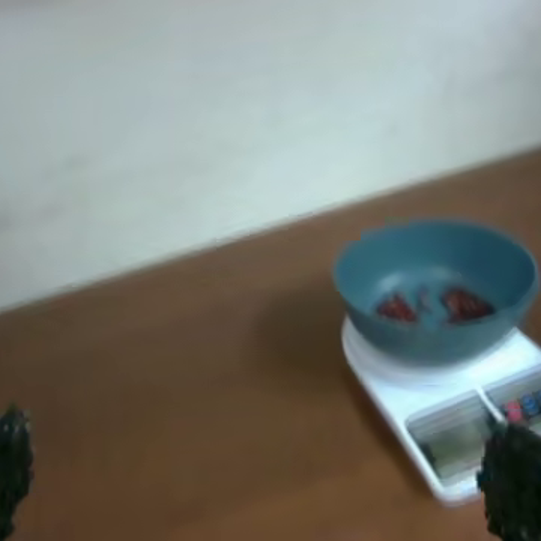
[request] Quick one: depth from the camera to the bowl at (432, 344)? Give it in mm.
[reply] The depth is 374 mm.
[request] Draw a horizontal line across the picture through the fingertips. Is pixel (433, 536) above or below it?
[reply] Pixel (433, 536) appears below the fingertips in the picture.
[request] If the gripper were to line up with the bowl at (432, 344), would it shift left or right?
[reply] Right, I think.
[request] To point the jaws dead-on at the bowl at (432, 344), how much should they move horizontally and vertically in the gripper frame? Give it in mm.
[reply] Shift 128 mm to the right and 142 mm down.
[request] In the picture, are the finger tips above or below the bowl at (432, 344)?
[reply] The finger tips appear below the bowl at (432, 344) in the picture.
